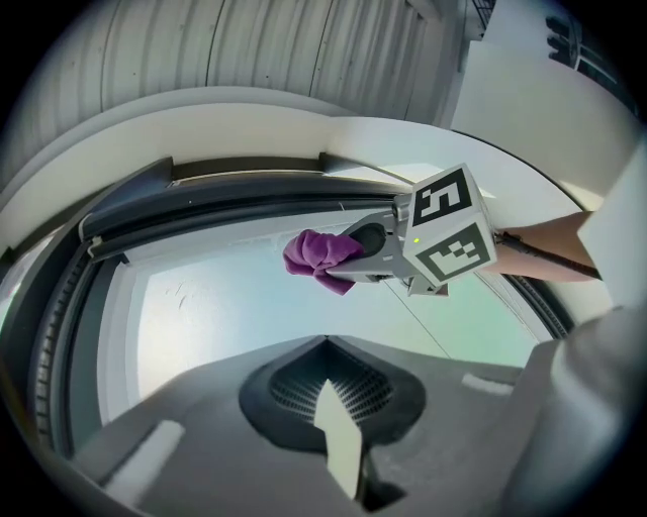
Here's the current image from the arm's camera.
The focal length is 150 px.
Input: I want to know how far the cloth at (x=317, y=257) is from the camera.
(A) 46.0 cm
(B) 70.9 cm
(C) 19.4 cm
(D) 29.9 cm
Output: C
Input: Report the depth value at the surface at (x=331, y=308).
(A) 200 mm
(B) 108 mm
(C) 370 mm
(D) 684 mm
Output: A
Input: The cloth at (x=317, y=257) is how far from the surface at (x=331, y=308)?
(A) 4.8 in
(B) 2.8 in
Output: B
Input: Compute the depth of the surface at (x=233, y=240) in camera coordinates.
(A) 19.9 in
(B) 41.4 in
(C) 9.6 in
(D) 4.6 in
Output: C
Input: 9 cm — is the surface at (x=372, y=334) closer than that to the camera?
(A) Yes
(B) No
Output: B
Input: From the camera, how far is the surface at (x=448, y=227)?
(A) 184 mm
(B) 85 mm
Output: B
